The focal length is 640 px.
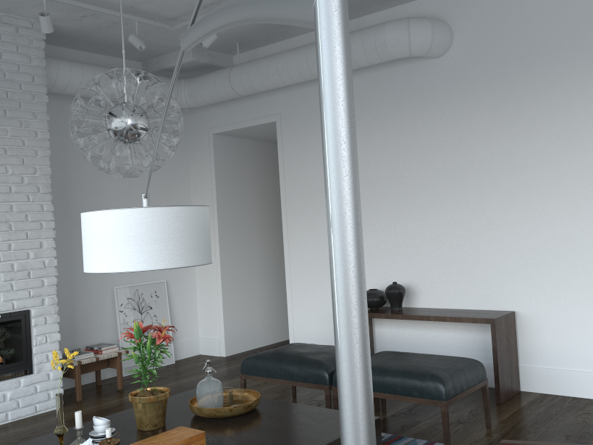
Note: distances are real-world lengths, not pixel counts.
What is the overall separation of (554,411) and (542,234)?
1.27 m

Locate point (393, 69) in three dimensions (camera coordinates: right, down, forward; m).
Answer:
(0.85, -1.33, 5.55)

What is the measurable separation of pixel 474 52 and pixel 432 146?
83cm

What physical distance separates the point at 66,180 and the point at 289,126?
2.19 m

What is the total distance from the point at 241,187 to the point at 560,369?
400 centimetres

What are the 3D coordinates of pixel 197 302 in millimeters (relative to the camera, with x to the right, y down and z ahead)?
(-1117, 902, 7326)

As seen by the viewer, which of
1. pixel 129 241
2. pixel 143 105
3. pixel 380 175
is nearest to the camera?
pixel 129 241

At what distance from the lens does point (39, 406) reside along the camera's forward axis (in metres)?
5.27

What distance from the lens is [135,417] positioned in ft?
10.8

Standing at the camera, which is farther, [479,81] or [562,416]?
[479,81]

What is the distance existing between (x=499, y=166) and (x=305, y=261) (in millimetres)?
2159

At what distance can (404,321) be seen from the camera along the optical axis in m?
5.58

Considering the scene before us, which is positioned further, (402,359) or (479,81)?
(479,81)

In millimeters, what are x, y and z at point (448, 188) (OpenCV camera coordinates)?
(1256, -284, 5254)

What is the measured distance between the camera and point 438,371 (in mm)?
3820

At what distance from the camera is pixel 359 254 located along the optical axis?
424 millimetres

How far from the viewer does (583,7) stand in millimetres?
4507

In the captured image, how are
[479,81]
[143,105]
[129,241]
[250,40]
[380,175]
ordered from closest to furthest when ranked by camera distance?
1. [129,241]
2. [143,105]
3. [479,81]
4. [380,175]
5. [250,40]

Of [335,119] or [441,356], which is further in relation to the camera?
[441,356]

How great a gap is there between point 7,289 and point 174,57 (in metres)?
2.82

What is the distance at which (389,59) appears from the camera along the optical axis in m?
5.22

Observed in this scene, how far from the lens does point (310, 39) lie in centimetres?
613

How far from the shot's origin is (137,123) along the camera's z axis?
3.04m
